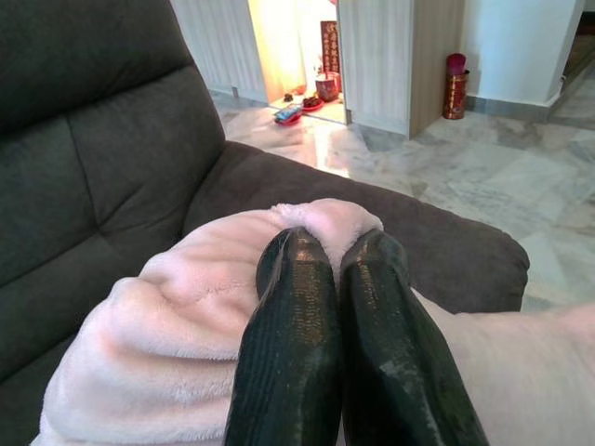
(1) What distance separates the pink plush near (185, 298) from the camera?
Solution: 3.8 in
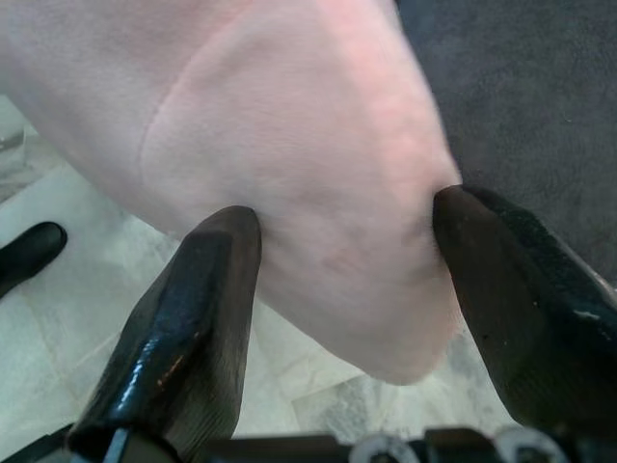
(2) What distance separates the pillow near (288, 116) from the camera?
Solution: 3.3 in
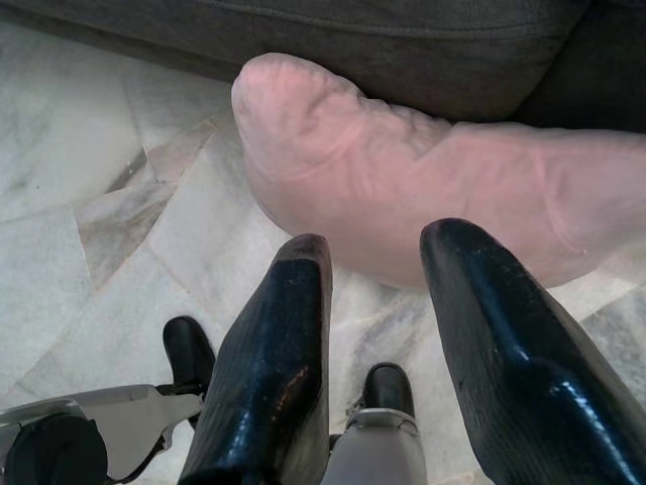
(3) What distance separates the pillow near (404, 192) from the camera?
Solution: 14.4 in
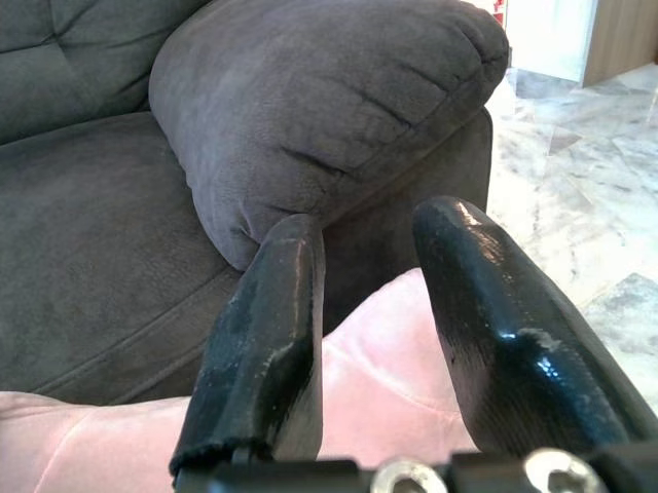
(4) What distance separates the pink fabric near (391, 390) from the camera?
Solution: 13.2 in
